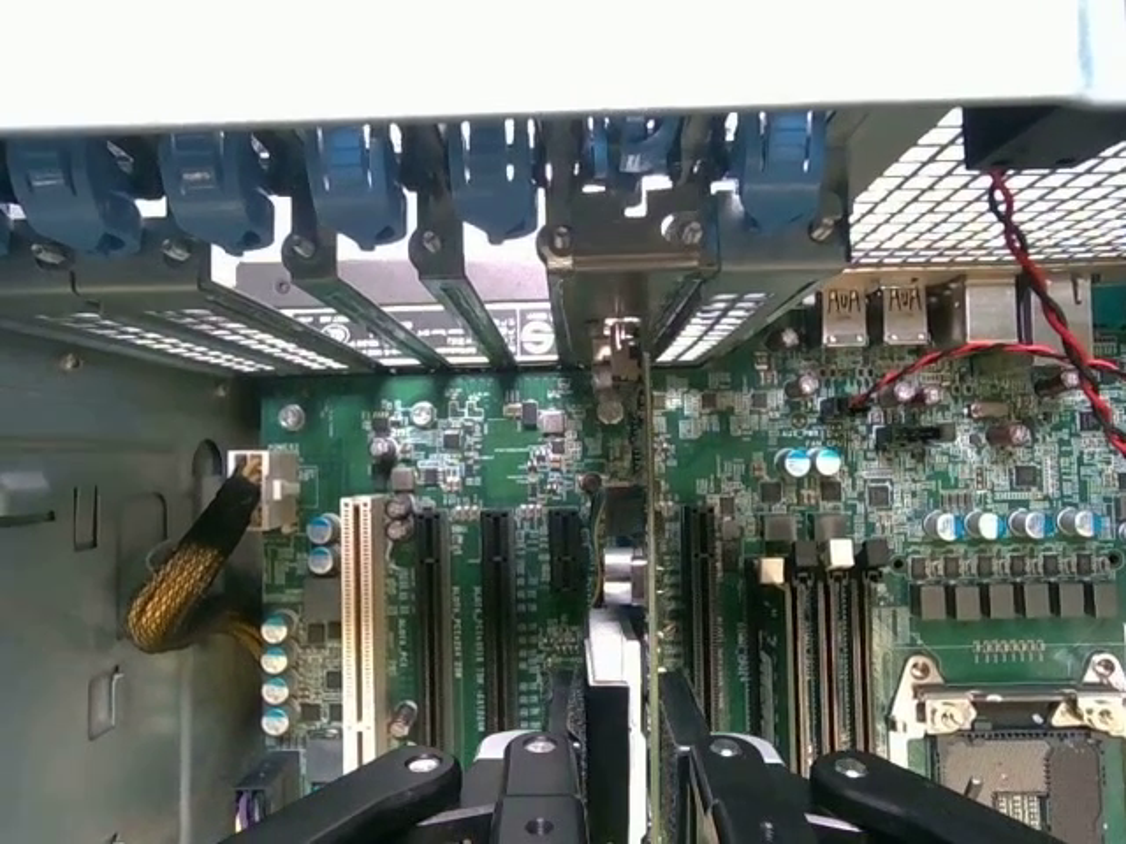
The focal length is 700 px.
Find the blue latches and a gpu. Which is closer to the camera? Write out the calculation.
Blue latches: pixel (350, 187), depth ~ 9.5 cm
Gpu: pixel (632, 582), depth ~ 15.9 cm
Comparison: 9.5 < 15.9
Closer to the camera: blue latches
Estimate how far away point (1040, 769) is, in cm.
20.8
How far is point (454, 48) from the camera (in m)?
0.067
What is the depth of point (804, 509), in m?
0.215
